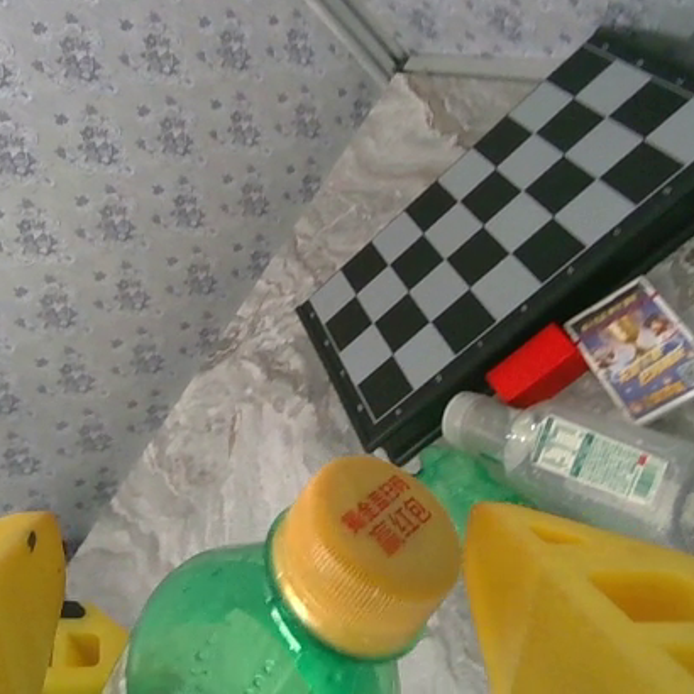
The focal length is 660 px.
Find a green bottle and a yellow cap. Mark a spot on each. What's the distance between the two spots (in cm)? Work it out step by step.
Green bottle: at (312, 610), depth: about 11.1 cm
Yellow cap: at (364, 545), depth: about 10.9 cm
Offset across the image: about 1.5 cm
Depth offset = 11.1 - 10.9 = 0.2 cm
Distance = sqrt(offset across the image^2 + depth offset^2) = sqrt(1.5^2 + 0.2^2) = 1.5 cm
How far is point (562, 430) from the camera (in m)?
0.39
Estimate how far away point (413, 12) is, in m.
0.72
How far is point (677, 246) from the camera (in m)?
0.45
